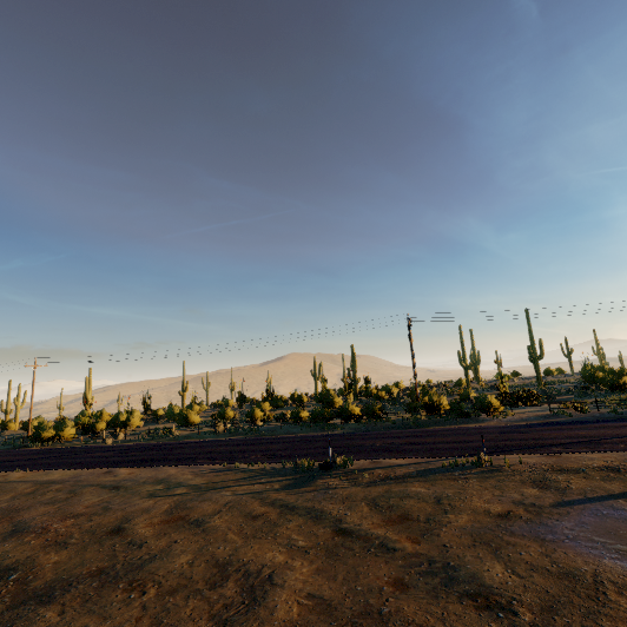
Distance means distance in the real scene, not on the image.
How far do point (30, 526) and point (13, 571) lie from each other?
3.88 metres

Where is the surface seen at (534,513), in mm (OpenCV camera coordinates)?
(5910, 5332, 10091)

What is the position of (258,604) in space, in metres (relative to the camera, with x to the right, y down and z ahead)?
(-1.02, 5.49, 7.38)

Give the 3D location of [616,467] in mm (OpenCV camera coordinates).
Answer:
(10482, 5315, 12900)

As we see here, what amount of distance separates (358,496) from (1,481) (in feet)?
66.2

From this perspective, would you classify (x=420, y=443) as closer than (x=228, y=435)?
Yes

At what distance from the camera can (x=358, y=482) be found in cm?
1447

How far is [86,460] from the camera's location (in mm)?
24981

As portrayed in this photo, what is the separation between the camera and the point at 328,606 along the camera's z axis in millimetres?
7106

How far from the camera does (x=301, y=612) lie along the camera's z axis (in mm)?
7000

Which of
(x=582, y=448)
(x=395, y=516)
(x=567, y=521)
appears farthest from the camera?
(x=582, y=448)

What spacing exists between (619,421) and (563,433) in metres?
4.94

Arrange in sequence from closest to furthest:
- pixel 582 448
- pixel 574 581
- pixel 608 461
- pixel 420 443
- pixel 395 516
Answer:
pixel 574 581, pixel 395 516, pixel 608 461, pixel 582 448, pixel 420 443

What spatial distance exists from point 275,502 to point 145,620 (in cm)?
618

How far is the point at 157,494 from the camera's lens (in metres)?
15.6

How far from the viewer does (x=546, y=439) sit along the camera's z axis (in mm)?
18233

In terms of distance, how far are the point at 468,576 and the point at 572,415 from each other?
22.1 meters

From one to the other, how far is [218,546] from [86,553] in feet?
12.3

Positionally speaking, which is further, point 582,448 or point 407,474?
point 582,448

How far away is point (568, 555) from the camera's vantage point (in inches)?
309

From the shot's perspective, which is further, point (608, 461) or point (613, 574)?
point (608, 461)

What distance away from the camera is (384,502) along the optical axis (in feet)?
39.4

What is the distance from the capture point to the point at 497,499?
1130 centimetres
